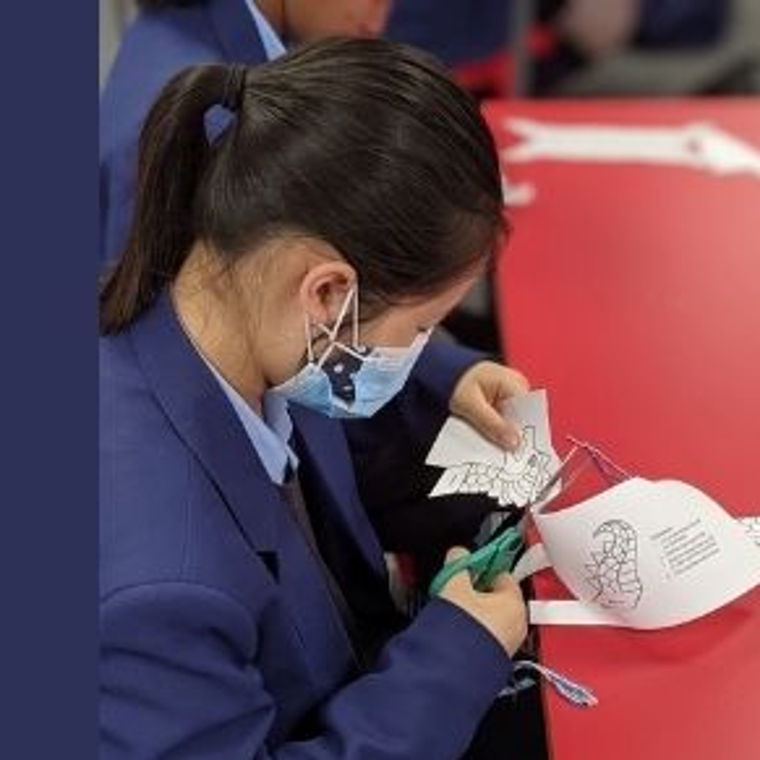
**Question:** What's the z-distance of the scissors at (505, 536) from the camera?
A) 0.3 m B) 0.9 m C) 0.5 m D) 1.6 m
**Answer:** D)

